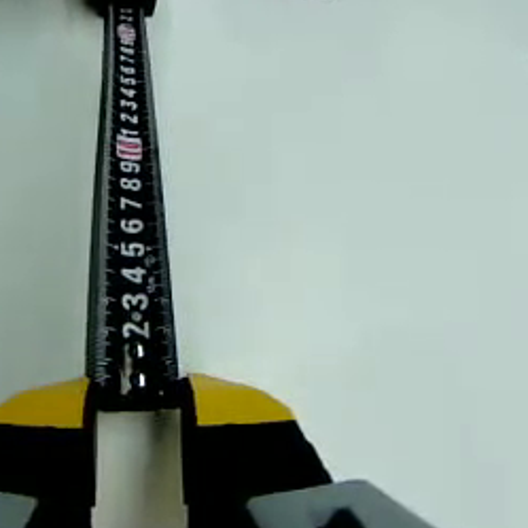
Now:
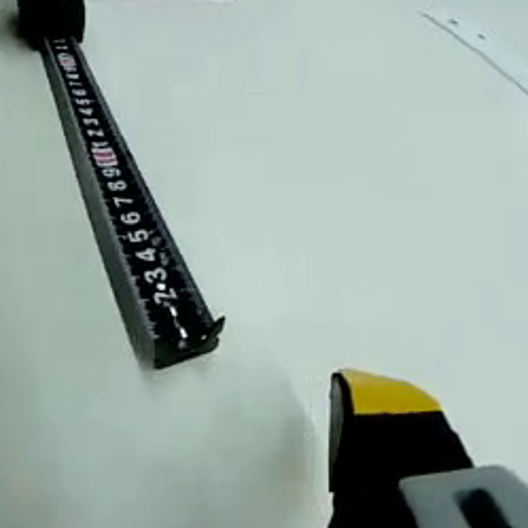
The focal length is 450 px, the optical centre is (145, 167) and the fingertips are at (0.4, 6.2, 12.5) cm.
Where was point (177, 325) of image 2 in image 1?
[137, 369]
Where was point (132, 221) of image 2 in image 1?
[132, 230]
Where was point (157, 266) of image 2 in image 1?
[141, 291]
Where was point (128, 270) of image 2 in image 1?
[105, 288]
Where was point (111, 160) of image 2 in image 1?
[135, 152]
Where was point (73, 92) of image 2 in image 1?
[121, 68]
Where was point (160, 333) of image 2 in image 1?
[112, 373]
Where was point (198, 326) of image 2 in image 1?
[159, 378]
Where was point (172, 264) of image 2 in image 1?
[158, 293]
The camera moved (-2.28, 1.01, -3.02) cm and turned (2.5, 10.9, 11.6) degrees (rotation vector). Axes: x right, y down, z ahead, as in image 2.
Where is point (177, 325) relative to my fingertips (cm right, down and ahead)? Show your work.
Same point in image 1: (137, 369)
Lens distortion: significant, but it mostly cancels in the depth
Without the rotation = (137, 369) rotated by (-2.5, -10.9, -11.6) degrees = (94, 402)
Disparity in x = 94 - 177 = -83 px
Pixels from centre = 94 - 145 = -51 px
Depth = (focal length * move right - pixels from centre * move ahead) / disparity = (450 * (-2.28) - (-51) * (-3.02)) / (-83) = (-1026 - 154.02) / (-83) = -1180.02 / (-83) = 14.2 cm
Right of the camera ~ 1.0 cm
Down from the camera ~ 5.2 cm
Offset = (right, down, depth) - fingertips = (1.0, 5.2, 14.2) - (0.4, 6.2, 12.5) = (0.6, -1.0, 1.7) cm
Is that point where the fingertips would close? no
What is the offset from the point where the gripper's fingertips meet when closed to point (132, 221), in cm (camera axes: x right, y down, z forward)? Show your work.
Same point in image 1: (132, 230)
Lens distortion: small
Without the rotation = (132, 230) rotated by (-2.5, -10.9, -11.6) degrees = (60, 262)
Disparity in x = 60 - 132 = -72 px
Pixels from centre = 60 - 145 = -85 px
Depth = (focal length * move right - pixels from centre * move ahead) / disparity = (450 * (-2.28) - (-85) * (-3.02)) / (-72) = (-1026 - 256.7) / (-72) = -1282.7 / (-72) = 17.8 cm
Right of the camera = (x - centre x) * depth / focal length = (132 - 145) * 17.8 / 450 = -0.5 cm
Down from the camera = (y - centre y) * depth / focal length = (221 - 167) * 17.8 / 450 = 2.1 cm
Offset = (right, down, depth) - fingertips = (-0.5, 2.1, 17.8) - (0.4, 6.2, 12.5) = (-0.9, -4.1, 5.3) cm
Is that point where the fingertips would close? no
